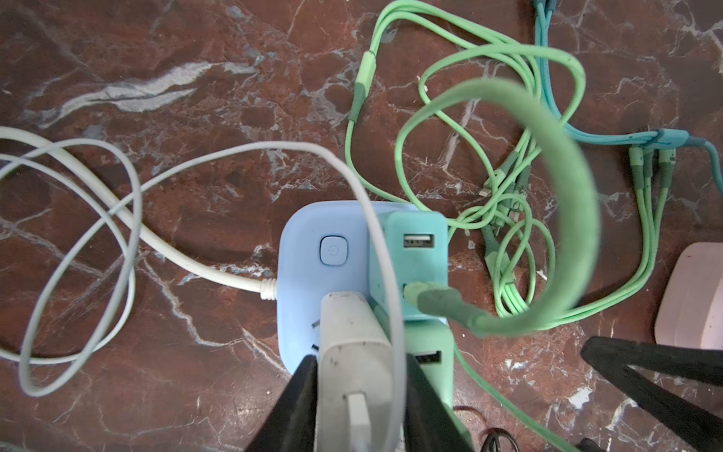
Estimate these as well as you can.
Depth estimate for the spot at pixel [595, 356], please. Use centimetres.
12.7
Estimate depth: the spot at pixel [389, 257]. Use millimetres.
99
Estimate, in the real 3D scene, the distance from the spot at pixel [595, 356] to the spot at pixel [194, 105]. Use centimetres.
25.8
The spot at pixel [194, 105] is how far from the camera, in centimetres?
15.7
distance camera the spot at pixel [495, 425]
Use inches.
7.5
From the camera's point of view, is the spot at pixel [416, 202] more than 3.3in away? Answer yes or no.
yes
